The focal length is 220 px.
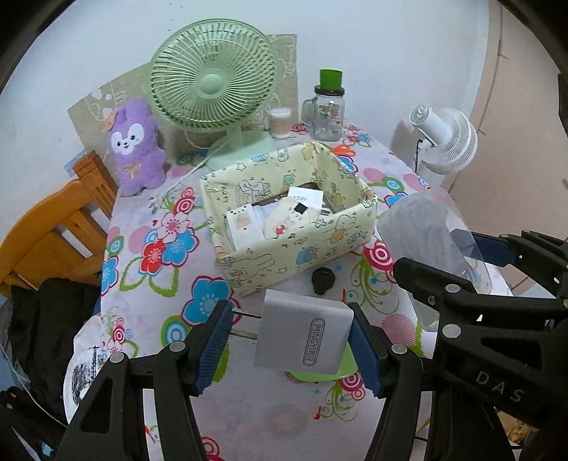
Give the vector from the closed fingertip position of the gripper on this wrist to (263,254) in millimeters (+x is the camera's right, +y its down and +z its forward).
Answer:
(-23, -27, 89)

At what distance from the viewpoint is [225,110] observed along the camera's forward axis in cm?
29.4

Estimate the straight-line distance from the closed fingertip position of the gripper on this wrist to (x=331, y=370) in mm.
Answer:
49

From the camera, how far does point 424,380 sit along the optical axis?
0.188 feet

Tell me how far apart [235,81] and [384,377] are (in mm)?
366

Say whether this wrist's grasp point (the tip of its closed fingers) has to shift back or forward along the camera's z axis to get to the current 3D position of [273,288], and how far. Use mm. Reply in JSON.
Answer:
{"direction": "forward", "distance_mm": 158}

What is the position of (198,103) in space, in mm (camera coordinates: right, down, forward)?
(-135, -224, 265)

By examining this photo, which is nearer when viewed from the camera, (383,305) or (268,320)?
(268,320)

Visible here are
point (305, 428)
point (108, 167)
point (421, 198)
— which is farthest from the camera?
point (108, 167)

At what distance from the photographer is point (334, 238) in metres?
0.253

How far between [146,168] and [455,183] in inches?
60.71

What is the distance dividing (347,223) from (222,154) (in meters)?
0.352

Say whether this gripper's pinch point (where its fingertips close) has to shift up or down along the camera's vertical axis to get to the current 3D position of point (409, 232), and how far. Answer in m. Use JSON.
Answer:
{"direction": "up", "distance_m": 0.044}

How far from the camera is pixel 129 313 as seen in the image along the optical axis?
26.7 cm

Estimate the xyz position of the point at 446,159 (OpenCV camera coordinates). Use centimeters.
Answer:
(57.0, -31.4, 57.5)

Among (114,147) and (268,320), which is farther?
(114,147)

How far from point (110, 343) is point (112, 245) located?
20.6 centimetres

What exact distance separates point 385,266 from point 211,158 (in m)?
0.424

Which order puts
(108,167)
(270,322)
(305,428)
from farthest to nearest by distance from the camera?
(108,167)
(305,428)
(270,322)

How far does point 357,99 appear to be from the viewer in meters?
0.566

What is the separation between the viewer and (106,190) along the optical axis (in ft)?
1.365

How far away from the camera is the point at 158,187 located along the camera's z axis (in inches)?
17.23

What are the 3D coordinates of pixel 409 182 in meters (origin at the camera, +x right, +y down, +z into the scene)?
(0.270, -0.142, 0.406)

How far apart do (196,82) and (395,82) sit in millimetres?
698

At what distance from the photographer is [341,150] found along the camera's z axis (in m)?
0.475

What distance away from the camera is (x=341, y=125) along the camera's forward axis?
0.462 metres

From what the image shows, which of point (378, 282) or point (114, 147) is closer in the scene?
point (378, 282)
